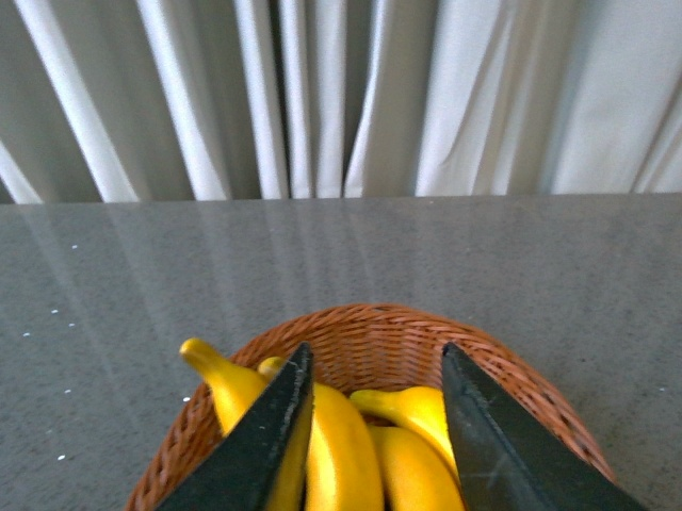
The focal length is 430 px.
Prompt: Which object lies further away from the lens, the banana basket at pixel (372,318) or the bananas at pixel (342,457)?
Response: Looks like the banana basket.

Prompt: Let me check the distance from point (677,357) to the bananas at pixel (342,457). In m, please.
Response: It's about 0.311 m.

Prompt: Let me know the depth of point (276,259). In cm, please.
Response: I'd estimate 48.8 cm.

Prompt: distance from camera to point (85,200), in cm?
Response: Approximately 65.2 cm.

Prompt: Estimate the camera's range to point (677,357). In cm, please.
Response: Point (677,357) sits about 35.5 cm away.

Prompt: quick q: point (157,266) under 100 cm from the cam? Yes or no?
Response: yes

